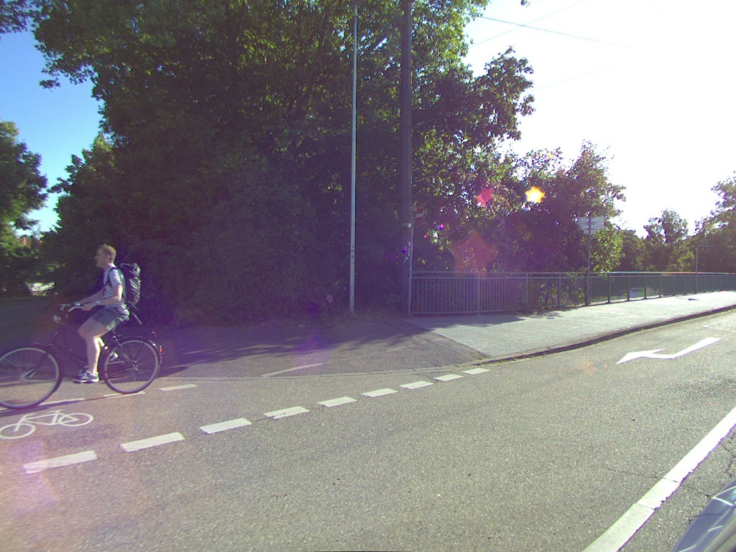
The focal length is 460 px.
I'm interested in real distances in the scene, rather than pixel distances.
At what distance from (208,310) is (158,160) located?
437 centimetres

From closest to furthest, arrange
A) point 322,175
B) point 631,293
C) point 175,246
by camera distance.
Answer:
point 175,246 → point 322,175 → point 631,293

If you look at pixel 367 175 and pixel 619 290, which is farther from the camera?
pixel 619 290

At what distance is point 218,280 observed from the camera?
39.0 ft

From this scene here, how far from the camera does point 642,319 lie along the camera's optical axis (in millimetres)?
13137

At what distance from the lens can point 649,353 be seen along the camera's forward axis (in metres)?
8.54

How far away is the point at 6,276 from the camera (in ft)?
94.8

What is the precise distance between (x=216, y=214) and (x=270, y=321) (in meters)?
3.02

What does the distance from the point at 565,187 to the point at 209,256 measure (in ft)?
46.9

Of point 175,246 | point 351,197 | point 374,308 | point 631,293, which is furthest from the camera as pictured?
point 631,293

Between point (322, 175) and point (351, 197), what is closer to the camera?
point (351, 197)

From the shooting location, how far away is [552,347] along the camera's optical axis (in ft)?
29.4

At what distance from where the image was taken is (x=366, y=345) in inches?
365

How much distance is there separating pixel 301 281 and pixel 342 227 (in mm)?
2170

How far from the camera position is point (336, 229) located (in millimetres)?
14468

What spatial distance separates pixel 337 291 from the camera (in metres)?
13.9

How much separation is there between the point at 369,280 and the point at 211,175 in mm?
6282

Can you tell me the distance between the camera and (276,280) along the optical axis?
39.3ft

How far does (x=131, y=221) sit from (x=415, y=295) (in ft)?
26.7

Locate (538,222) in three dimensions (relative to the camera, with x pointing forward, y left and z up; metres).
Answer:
(18.87, -7.01, 2.11)

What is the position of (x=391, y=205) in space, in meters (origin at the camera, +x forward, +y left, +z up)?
(13.87, -0.72, 2.05)

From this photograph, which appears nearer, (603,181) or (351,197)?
(351,197)

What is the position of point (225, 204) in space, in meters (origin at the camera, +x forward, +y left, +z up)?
(11.95, 3.77, 1.80)
